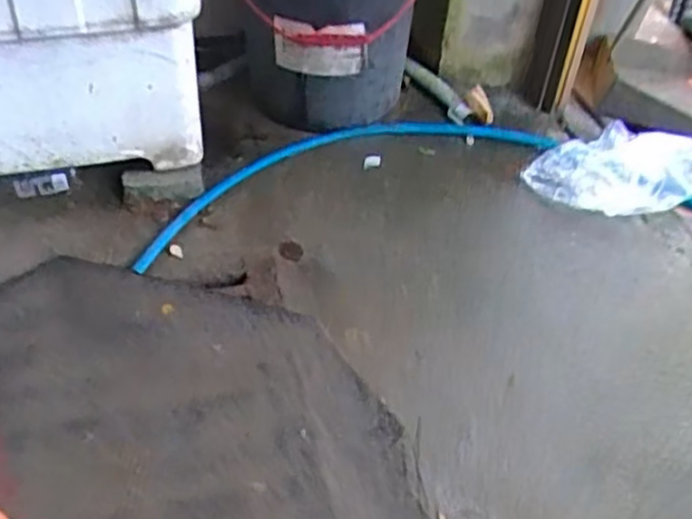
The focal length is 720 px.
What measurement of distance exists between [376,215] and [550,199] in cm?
28.4

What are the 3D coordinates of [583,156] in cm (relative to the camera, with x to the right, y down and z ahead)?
(38.9, -16.9, 117.5)

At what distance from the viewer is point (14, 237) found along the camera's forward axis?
108.0cm

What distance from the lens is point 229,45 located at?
4.291 ft

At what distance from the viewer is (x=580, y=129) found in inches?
53.04

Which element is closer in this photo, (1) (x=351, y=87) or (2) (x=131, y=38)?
(2) (x=131, y=38)

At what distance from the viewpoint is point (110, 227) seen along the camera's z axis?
1.120 metres

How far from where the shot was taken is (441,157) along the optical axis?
4.010 ft

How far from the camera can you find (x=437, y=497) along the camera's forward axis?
2.629ft

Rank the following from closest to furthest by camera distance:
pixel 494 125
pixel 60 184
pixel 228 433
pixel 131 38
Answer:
1. pixel 228 433
2. pixel 131 38
3. pixel 60 184
4. pixel 494 125

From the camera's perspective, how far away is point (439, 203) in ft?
3.697

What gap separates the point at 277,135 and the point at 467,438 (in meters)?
0.653

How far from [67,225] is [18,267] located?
0.101m

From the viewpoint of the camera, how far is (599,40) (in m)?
1.298

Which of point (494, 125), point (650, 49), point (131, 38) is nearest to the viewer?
point (131, 38)

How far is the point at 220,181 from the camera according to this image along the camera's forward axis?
3.810 ft

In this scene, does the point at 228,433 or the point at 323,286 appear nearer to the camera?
the point at 228,433

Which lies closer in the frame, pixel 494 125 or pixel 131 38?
pixel 131 38

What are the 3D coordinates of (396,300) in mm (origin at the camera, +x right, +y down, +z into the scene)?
(71, 58, 1003)

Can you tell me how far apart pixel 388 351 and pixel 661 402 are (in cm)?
34.2

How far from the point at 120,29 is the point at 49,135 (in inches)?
7.78

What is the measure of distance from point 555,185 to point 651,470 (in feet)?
1.606

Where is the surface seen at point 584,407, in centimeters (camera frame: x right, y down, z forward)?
(28.9, 17.9, 86.9)
